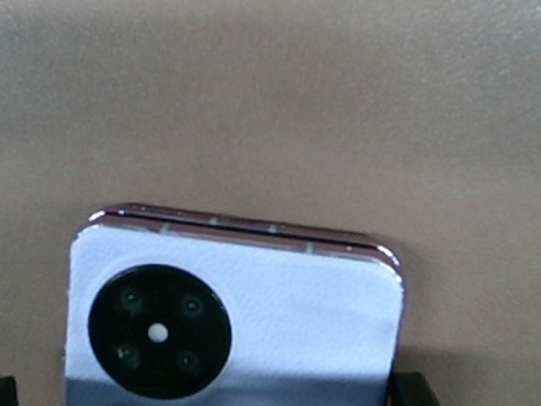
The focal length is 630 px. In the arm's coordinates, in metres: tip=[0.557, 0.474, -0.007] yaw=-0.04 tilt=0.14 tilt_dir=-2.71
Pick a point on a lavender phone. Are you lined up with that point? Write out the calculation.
Lavender phone: at (230, 390)
Spot straight below the gripper: (205, 385)
Gap right in the picture ~ 0.011 m
Gap up in the picture ~ 0.011 m
Picture right, in the arm's axes = (cos(yaw), sin(yaw)) = (cos(-0.04), sin(-0.04)) = (0.999, -0.040)
Picture up, in the arm's axes = (-sin(yaw), cos(yaw)) = (0.040, 0.999)
Move = gap right * picture right + gap up * picture up = 0.011 * (0.999, -0.040) + 0.011 * (0.040, 0.999) = (0.011, 0.011) m
Goal = tip + move = (0.557, 0.474) + (0.011, 0.011) = (0.568, 0.485) m
Distance to move = sqrt(0.011**2 + 0.011**2) = 0.016 m
Lined up (within 0.02 m)? 0.016 < 0.02, so yes
